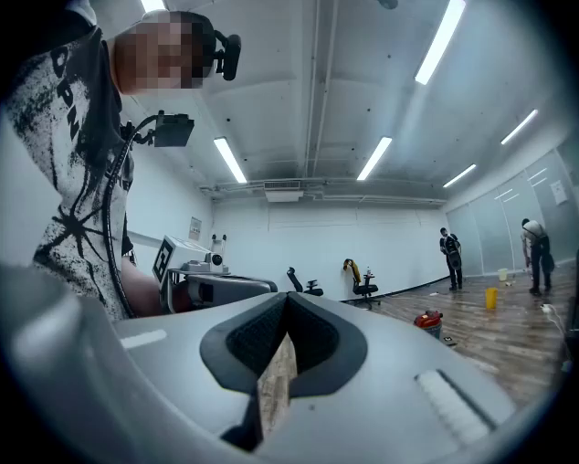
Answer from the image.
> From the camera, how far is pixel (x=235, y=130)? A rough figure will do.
217 cm.
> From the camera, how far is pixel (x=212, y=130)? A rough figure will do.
199 cm.
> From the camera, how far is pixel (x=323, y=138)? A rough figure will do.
261 cm.
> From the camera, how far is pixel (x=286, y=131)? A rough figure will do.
232 cm.
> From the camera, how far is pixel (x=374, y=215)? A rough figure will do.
387 cm.
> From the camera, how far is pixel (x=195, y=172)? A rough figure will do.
263 cm.
